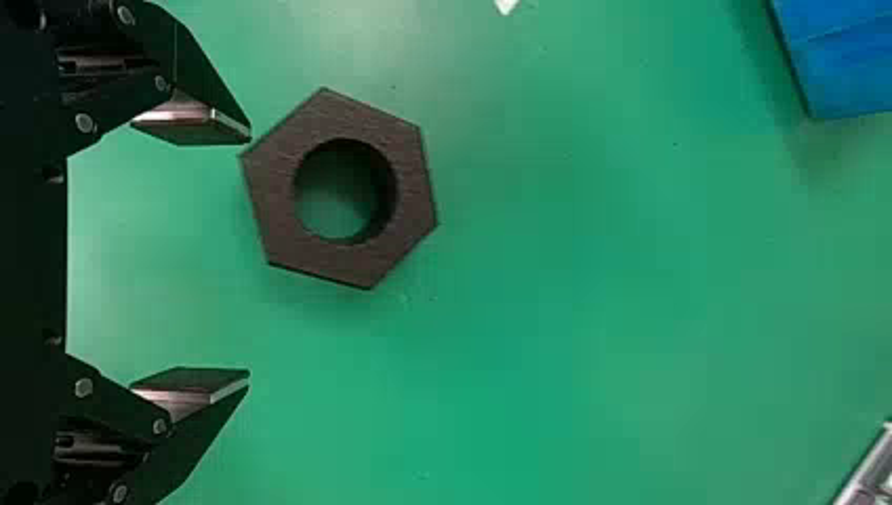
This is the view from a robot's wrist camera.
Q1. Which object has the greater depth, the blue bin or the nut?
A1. blue bin

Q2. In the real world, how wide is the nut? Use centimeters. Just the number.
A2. 9

